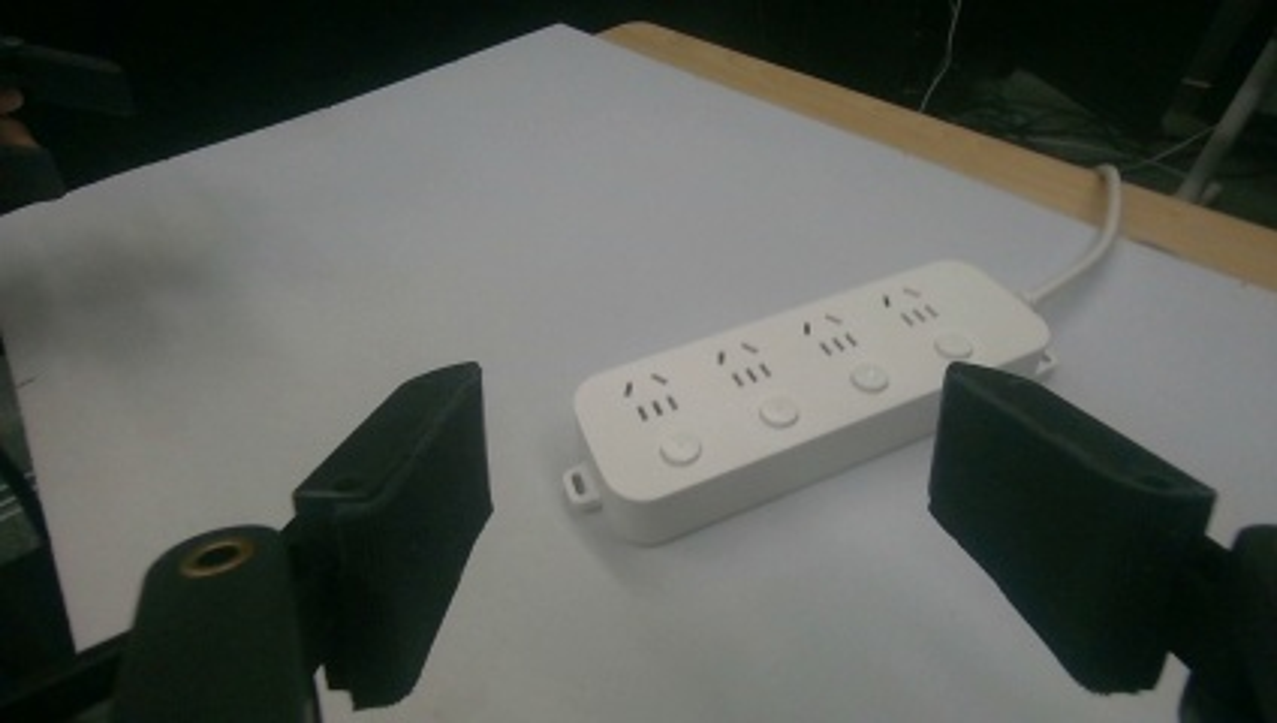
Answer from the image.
Q1. Give your best guess for how wide the power strip is.
A1. 7.1 cm

Q2. Looking at this photo, what's the depth of the round button located at 679,444?
A2. 24.5 cm

Q3. Give me the range from the camera to the power strip.
A3. 25.4 cm

Q4. How much length does the power strip have?
A4. 21.4 cm

